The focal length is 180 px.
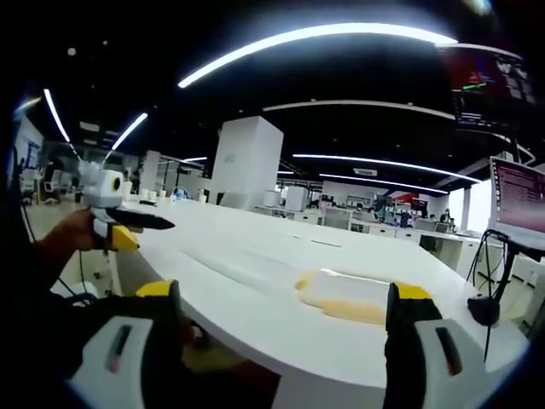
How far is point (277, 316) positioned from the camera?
0.20 meters

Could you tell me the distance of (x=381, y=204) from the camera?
510.6 cm

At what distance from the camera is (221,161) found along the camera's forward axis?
12.045 feet

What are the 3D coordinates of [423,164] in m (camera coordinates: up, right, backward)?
(1.203, 3.967, -3.774)

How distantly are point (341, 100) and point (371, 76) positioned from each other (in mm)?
764

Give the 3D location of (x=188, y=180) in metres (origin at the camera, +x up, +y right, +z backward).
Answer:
(0.873, -3.038, -5.260)

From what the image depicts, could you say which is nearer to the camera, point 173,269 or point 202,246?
point 173,269

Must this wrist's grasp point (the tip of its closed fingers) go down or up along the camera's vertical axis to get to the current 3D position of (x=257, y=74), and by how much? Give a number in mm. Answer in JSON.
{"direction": "up", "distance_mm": 2093}

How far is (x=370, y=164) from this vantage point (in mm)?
4706

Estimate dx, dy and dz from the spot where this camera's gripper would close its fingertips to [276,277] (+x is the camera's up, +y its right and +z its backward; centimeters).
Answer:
(-7.6, -2.2, -19.0)

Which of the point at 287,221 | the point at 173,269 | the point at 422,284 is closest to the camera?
the point at 173,269

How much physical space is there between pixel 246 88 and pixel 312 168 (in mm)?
3340

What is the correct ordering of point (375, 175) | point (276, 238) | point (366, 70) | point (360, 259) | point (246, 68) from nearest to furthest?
point (360, 259)
point (276, 238)
point (366, 70)
point (246, 68)
point (375, 175)

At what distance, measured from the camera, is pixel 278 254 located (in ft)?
1.54

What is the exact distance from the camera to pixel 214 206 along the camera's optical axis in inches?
61.88

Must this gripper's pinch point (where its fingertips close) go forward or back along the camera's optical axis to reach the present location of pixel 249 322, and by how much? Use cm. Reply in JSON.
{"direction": "forward", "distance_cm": 4.6}

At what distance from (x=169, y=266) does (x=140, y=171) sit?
275.83 inches

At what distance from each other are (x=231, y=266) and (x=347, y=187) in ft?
18.35

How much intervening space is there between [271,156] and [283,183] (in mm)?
1693

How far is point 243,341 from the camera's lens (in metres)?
0.14

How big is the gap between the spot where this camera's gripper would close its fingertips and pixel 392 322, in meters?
0.08

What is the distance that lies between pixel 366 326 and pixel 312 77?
2860 mm

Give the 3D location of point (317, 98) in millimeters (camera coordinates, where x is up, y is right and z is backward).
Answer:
(1814, 590, -2573)

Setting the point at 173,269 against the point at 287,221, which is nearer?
the point at 173,269

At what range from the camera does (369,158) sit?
14.617 feet

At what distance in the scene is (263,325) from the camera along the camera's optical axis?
173mm

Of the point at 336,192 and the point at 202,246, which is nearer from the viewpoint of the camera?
the point at 202,246
